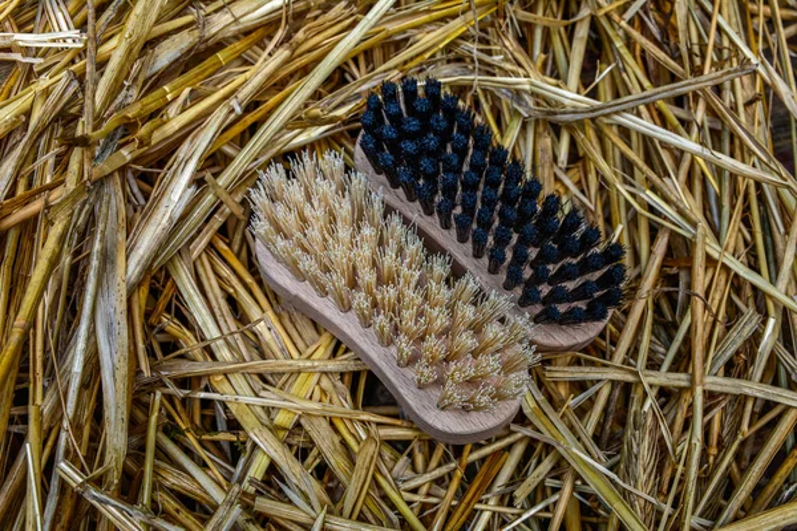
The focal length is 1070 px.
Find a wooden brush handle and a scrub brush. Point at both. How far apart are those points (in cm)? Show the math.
Wooden brush handle: at (385, 361), depth ≈ 45.2 cm
Scrub brush: at (391, 298), depth ≈ 44.7 cm
Offset across the image ≈ 2.7 cm
Depth offset = 45.2 − 44.7 = 0.5 cm
Distance = √(offset across the image² + depth offset²) = √(2.7² + 0.5²) = 2.7 cm
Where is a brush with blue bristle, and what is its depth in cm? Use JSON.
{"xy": [488, 211], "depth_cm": 45.6}
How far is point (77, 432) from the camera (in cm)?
42.9
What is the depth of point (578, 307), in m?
0.453
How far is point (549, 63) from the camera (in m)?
0.540
